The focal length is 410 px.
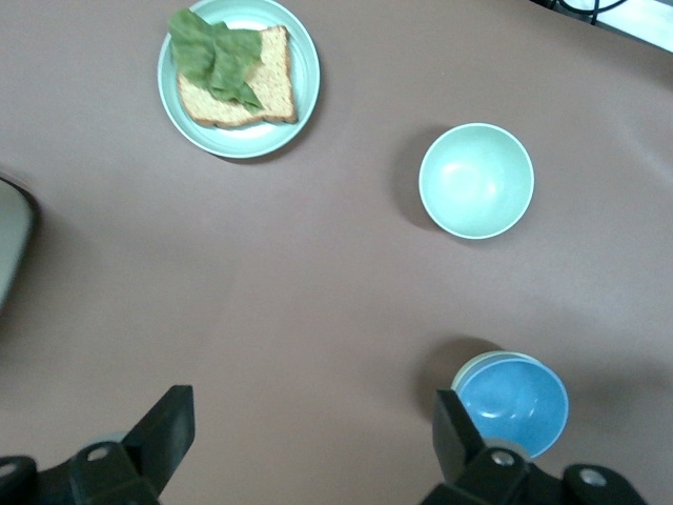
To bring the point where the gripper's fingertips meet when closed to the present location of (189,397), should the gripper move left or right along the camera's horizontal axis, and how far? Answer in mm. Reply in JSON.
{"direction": "left", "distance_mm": 44}

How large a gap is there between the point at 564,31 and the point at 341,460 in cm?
63.2

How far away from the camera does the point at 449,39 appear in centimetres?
51.6

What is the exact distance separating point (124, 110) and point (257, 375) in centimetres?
38.6

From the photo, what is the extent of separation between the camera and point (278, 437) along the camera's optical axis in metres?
0.550

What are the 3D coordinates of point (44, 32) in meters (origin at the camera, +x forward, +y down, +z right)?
(0.517, -0.287, -0.377)

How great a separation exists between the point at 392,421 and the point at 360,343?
0.380 feet

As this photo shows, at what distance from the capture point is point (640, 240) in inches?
20.90

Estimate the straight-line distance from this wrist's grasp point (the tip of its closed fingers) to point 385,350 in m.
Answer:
0.390

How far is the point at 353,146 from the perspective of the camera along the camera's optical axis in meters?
0.526

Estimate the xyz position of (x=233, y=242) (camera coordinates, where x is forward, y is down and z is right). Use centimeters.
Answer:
(53.5, -1.9, -13.9)

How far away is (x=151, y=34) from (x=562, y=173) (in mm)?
558

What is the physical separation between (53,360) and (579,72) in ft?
2.598

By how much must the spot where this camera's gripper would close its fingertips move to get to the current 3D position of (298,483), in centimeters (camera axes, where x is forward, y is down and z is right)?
(38.9, 24.7, -4.7)

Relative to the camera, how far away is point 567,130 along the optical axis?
52.3cm

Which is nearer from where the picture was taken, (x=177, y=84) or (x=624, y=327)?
(x=177, y=84)

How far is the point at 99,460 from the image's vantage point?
102 mm

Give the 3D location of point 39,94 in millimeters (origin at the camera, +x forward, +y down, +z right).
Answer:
(523, -211, -389)

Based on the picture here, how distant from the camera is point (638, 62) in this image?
51.6 centimetres

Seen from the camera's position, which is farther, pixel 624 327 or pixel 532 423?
pixel 624 327

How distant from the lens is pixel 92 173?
53.0cm

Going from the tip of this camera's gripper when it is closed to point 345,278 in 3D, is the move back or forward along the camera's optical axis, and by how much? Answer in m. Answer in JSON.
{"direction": "forward", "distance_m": 0.373}

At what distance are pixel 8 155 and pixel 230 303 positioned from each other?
348mm

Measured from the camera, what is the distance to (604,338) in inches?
21.23
